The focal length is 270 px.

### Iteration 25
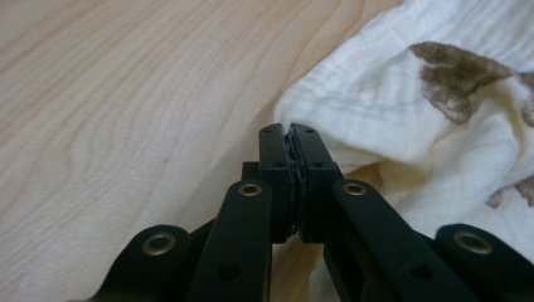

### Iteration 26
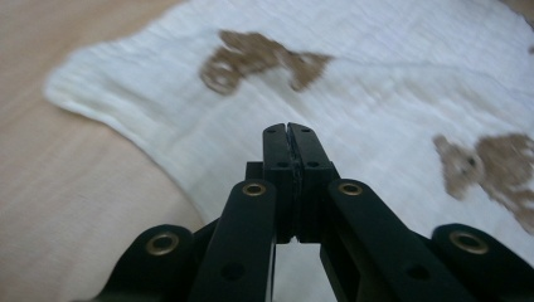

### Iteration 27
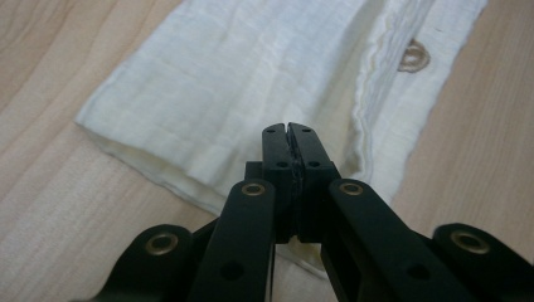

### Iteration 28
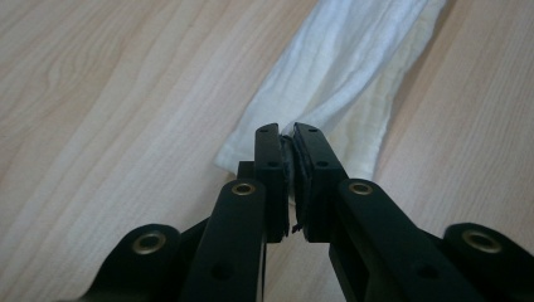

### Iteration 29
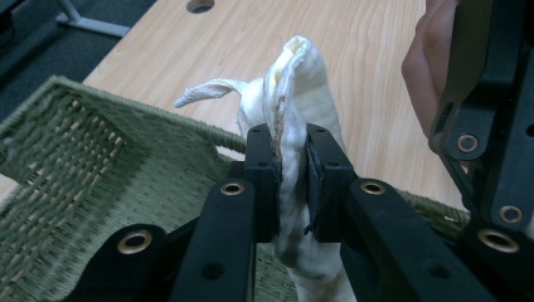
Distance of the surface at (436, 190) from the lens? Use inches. 10.8 inches.
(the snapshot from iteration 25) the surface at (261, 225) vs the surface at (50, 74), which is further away The surface at (50, 74).
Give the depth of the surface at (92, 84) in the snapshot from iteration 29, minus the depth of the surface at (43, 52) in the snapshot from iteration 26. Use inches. 9.4 inches.
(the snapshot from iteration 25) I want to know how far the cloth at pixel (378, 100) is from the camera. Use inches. 5.0 inches.
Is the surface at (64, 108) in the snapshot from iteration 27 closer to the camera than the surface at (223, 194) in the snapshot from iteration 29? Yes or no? No.
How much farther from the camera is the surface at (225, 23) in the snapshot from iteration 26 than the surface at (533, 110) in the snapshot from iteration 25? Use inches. 2.5 inches.
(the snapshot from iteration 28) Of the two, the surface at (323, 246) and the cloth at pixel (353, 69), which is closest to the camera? The surface at (323, 246).
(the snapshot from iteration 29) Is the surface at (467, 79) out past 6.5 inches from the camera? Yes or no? No.
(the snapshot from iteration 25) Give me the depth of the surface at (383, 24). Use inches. 6.0 inches.
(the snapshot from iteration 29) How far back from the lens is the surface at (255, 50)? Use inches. 15.6 inches.
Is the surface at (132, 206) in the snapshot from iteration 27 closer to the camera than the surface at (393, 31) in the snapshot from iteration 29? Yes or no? Yes.
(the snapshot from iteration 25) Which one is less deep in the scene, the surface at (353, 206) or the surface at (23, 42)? The surface at (353, 206).
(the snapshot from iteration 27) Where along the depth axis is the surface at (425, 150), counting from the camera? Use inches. 5.6 inches.
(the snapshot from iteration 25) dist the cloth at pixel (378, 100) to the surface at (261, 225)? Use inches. 3.7 inches.
